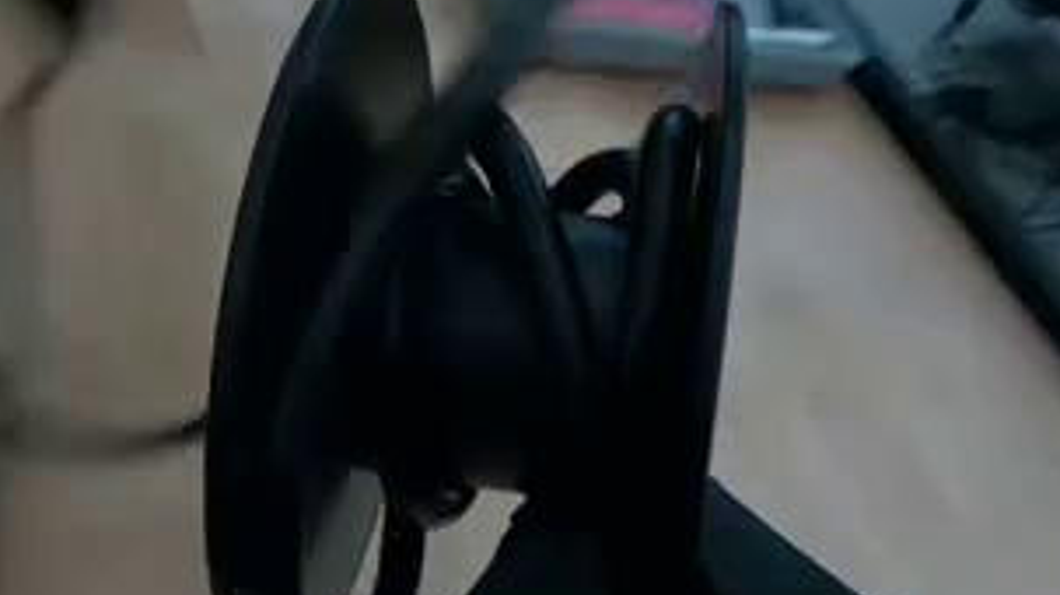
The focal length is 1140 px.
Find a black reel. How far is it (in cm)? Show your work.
Pixel: (474, 323)
Edge pixels: (218, 320), (715, 379)
Size in the image = √((715 − 218)² + (379 − 320)²) = 500 px
Real size ≈ 4.4 cm
Depth = focal length × real size / size in the image = 1140 × 4.4 / 500 = 10.0 cm
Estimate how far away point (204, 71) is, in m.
0.400
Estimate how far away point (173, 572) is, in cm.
27.8
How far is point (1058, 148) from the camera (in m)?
2.452
